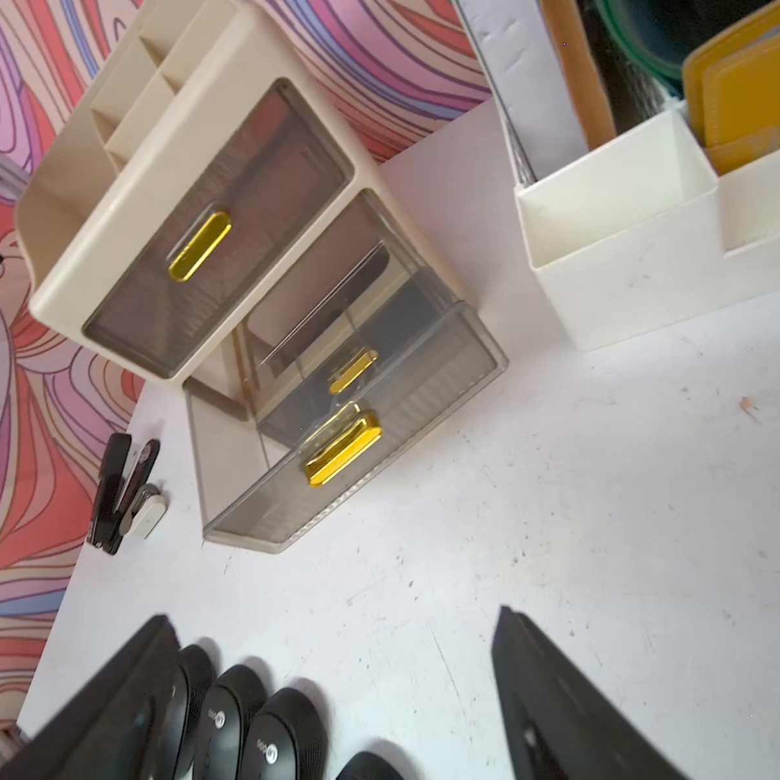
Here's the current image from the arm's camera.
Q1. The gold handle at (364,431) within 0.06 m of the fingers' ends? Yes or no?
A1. No.

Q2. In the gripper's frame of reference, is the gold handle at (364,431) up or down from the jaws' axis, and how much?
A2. 0.037 m down.

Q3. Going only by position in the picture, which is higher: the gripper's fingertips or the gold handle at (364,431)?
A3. The gold handle at (364,431).

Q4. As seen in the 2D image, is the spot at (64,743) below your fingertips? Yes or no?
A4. Yes.

